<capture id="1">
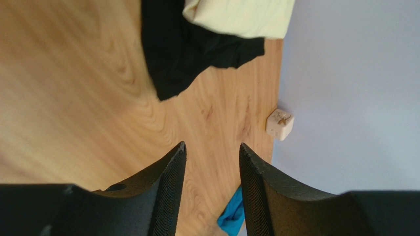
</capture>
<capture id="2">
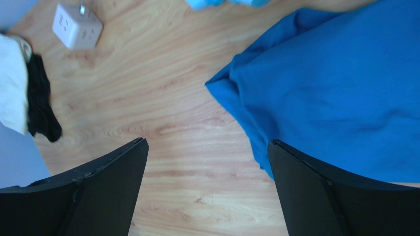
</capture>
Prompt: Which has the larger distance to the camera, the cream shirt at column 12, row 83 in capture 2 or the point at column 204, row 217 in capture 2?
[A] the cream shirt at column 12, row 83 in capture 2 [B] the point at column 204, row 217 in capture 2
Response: A

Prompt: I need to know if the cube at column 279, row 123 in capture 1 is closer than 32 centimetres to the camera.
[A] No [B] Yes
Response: A

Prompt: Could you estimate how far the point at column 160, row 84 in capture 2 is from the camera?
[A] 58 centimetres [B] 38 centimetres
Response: B

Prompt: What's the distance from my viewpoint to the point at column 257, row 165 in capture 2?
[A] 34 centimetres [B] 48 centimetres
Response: A

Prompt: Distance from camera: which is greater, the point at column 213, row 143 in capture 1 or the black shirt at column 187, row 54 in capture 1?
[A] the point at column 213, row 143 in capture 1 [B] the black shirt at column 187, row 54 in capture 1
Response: A

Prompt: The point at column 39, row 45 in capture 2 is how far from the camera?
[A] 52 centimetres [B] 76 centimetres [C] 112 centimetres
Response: A

